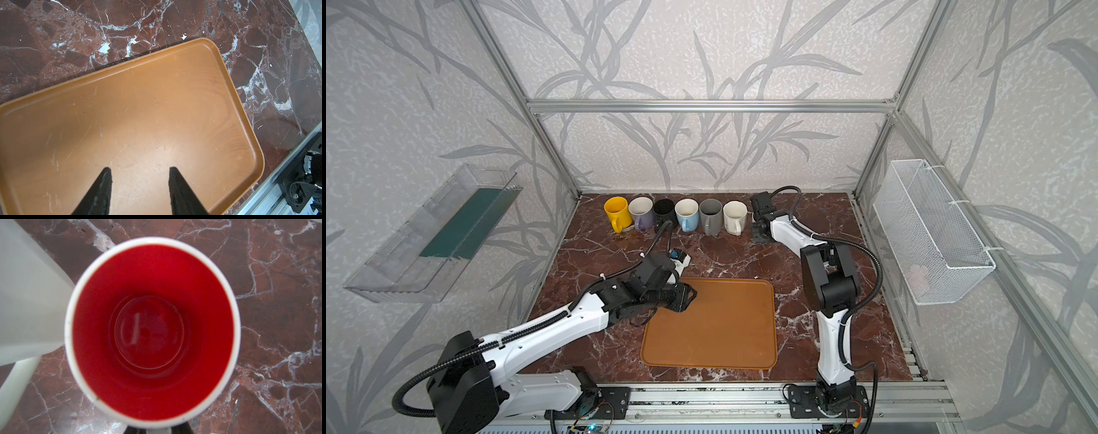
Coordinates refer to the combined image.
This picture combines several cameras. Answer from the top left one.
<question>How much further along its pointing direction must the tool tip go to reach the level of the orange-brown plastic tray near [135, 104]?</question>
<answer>approximately 13.5cm</answer>
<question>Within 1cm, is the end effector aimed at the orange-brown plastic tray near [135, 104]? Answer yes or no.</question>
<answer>no</answer>
